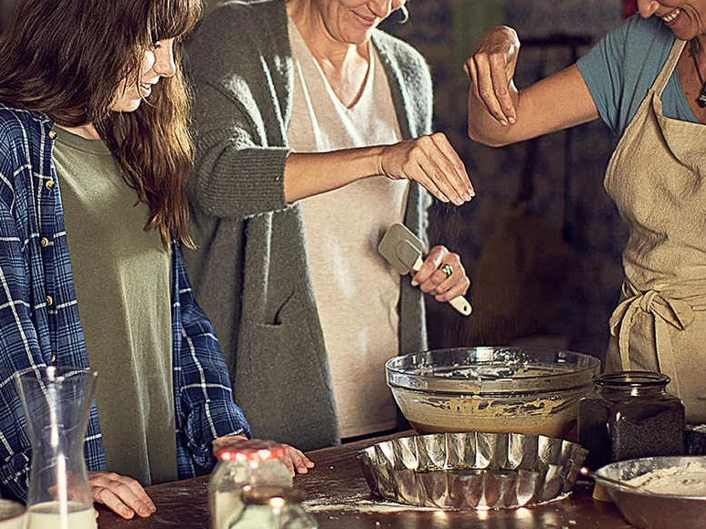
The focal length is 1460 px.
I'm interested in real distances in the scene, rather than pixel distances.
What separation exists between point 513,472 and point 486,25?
11.8ft

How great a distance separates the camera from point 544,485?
7.07 feet

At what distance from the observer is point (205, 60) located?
2.92 metres

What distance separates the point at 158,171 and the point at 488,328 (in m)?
2.87

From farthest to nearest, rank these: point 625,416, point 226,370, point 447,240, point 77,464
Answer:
1. point 447,240
2. point 226,370
3. point 625,416
4. point 77,464

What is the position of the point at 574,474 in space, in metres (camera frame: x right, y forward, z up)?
(0.33, 2.20, -0.31)

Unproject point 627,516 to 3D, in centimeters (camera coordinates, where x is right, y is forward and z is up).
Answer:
(38, 204, -35)

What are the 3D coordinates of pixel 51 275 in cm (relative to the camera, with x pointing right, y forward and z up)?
(-49, 236, -2)

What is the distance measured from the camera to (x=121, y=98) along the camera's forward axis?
2434 mm

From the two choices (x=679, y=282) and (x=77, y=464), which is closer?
(x=77, y=464)

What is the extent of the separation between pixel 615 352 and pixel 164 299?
2.87 feet

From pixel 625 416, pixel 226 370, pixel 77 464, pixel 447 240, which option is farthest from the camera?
pixel 447 240

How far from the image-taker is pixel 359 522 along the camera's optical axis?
2.08 metres

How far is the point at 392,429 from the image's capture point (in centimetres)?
322

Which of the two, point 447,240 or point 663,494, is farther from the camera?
point 447,240

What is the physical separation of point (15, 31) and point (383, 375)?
113 centimetres

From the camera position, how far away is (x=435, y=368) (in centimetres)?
263

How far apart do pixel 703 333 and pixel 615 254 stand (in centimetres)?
269

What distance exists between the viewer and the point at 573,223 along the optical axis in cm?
544

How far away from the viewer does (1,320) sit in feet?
7.40

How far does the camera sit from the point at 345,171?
9.01 feet

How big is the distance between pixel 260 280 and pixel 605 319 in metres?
2.73

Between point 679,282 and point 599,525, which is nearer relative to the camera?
point 599,525
